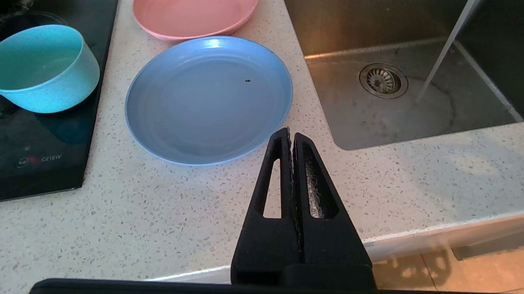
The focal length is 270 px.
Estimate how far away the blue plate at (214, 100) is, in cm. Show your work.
Actual size ~ 20.0 cm
Endpoints: (125, 112), (292, 90)
Size in the image = sqrt((292 - 125)**2 + (112 - 90)**2) = 168 px
Depth = focal length * actual size / size in the image = 270 * 20.0 / 168 = 32.1 cm
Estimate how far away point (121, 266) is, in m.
0.254
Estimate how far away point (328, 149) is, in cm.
30.9
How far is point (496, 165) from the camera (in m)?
0.293
